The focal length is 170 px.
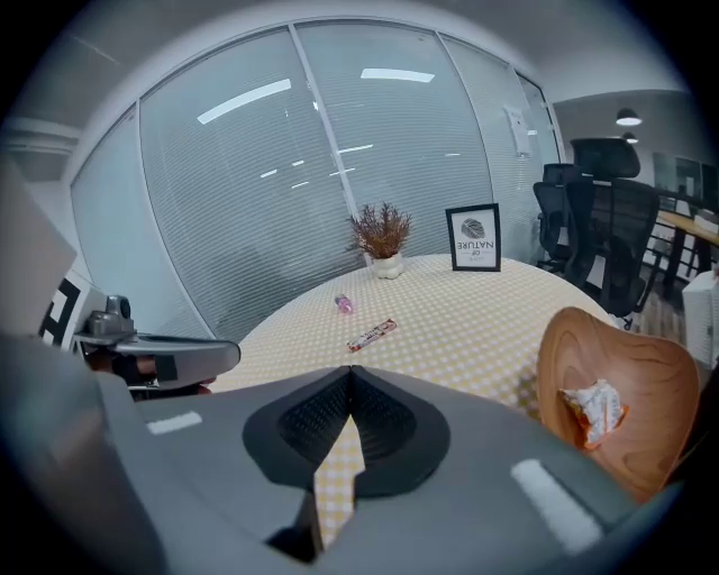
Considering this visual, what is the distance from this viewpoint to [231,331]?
35.66 inches

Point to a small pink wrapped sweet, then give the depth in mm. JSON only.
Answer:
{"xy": [344, 301], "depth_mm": 490}

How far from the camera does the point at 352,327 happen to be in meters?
0.423

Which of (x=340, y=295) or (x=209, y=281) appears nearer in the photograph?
(x=340, y=295)

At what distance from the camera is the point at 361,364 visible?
0.307 metres

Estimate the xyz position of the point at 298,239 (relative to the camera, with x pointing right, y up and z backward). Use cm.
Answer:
(-30.9, 23.1, -83.5)

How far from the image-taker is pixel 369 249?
59.3 cm

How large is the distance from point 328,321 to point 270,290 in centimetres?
57.7

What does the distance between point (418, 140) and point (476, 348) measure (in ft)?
3.544

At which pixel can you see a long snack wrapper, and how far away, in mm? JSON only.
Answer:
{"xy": [372, 332], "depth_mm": 364}

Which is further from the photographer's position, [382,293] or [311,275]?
[311,275]

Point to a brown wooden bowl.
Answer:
(652,381)

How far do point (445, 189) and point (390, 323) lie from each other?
980mm

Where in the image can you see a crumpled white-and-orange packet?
[591, 408]

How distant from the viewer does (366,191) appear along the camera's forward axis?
0.821m

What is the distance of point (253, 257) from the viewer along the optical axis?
2.649 feet

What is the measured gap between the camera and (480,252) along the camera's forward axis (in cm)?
44.4

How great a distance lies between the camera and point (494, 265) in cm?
42.8

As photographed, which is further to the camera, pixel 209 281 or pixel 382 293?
pixel 209 281

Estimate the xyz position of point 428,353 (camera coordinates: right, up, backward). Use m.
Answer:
(0.128, -0.125, -0.282)

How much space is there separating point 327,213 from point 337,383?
0.862m
